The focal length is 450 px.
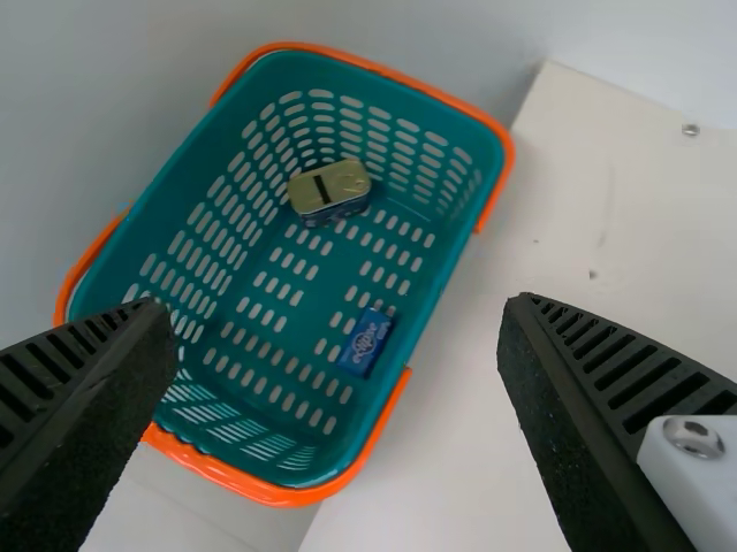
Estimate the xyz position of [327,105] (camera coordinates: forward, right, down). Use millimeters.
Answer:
(506, -46, -185)

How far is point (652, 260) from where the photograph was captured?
1.401 ft

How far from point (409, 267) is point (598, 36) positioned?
0.322 meters

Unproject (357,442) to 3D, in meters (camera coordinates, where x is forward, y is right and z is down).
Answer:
(0.310, -0.008, 0.120)

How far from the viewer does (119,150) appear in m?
0.489

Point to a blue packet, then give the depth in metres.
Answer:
[364,342], 0.514 metres

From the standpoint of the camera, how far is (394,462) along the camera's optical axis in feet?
1.194

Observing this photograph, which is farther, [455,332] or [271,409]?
[271,409]

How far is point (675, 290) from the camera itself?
0.417 meters

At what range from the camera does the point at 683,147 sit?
47.1 centimetres

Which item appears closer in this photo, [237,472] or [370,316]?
[237,472]

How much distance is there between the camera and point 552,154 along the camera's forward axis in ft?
1.533

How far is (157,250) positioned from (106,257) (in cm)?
5.5

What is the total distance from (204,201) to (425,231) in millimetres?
278

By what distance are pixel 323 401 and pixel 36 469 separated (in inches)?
18.24

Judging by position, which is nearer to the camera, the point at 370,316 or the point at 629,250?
the point at 629,250

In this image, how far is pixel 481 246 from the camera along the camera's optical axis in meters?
0.431

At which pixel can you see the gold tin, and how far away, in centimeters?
(329, 186), 55.6 centimeters

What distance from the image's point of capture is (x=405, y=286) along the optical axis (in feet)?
1.848
